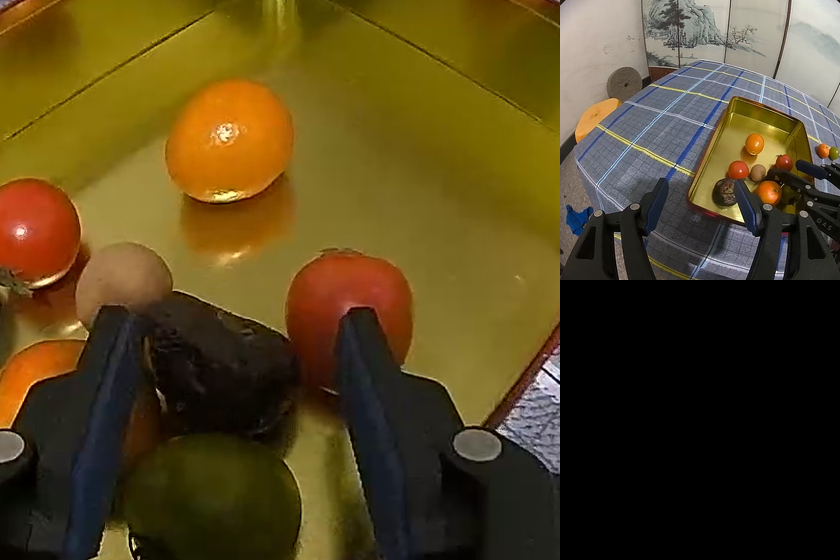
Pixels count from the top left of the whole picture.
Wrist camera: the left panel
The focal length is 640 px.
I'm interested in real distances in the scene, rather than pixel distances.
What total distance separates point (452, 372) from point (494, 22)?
4.54 inches

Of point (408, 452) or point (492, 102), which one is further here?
point (492, 102)

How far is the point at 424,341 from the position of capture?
0.171 metres

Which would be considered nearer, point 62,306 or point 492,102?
point 62,306

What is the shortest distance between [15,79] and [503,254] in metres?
0.167

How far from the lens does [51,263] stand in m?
0.165

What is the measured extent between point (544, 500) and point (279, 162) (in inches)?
5.09

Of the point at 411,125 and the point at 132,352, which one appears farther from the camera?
the point at 411,125

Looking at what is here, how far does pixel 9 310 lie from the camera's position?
17.6cm

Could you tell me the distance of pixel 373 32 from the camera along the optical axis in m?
0.233

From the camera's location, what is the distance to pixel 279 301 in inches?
7.00

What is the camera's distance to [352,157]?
0.665 ft

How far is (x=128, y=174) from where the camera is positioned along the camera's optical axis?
0.659 ft

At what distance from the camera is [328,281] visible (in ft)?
0.486

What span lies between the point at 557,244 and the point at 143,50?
16.5 centimetres

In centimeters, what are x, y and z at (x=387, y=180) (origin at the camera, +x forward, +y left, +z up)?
(19.8, -3.4, 3.1)

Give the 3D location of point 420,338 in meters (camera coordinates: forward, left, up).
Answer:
(0.172, -0.038, -0.017)
